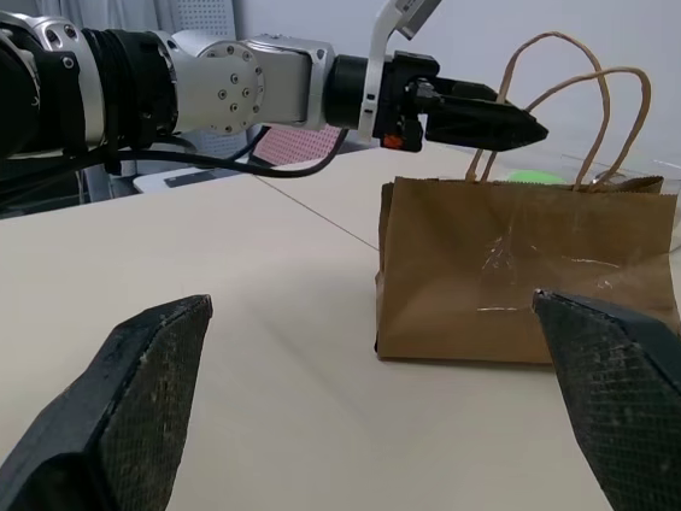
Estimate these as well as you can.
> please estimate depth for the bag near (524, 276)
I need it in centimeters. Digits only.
34.9
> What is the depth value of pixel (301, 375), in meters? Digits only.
0.345
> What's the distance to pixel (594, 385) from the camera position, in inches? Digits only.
3.2
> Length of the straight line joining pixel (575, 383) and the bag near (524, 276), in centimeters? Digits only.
27.6
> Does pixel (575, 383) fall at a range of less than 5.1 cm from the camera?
no
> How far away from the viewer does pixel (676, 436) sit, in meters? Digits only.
0.062
